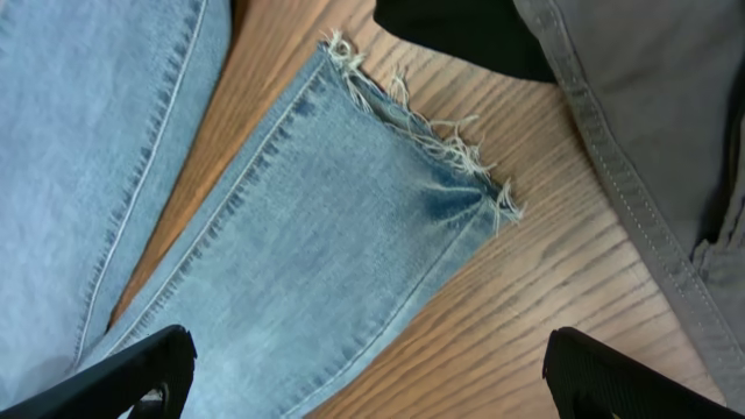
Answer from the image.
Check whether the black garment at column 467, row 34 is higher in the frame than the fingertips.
Yes.

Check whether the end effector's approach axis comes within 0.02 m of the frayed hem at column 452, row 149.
No.

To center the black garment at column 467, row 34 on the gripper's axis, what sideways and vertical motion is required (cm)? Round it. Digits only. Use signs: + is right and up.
[4, 7]

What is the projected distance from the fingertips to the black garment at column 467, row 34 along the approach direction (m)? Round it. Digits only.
0.10

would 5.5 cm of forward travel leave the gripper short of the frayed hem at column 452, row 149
Yes.

